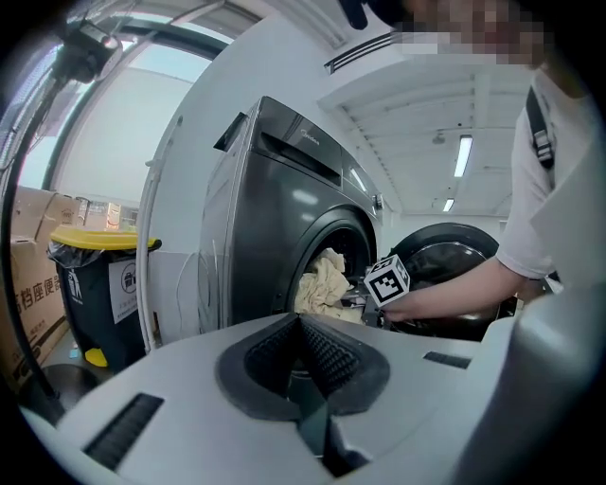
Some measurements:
1. Would you say the point at x=326, y=162 is behind the point at x=280, y=255, depth-wise, from the camera's view? Yes or no?
Yes.
2. Between the cloth located at x=322, y=279 and the point at x=245, y=182, what's the distance? Use a full sentence.
Measured in 3D, the distance from the cloth located at x=322, y=279 to the point at x=245, y=182 is 24.5cm.
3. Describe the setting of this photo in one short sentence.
It is an indoor room with white walls, a white ceiling and strip lights.
4. Give me the depth of the point at x=265, y=179. Use a full sentence.
From the viewpoint of this photo, the point at x=265, y=179 is 19.0cm away.
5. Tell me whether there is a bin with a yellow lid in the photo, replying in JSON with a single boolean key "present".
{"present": true}
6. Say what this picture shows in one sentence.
A wide-angle view shows a person in a white shirt reaching toward a dark front-loading washing machine with cream cloth at its opening, with a bin and cardboard boxes off to the left.
7. Checking: how far is the cloth located at x=322, y=279 from my camera right now? Use a full sentence.
Looking through the camera, the cloth located at x=322, y=279 is about 31.3cm away.
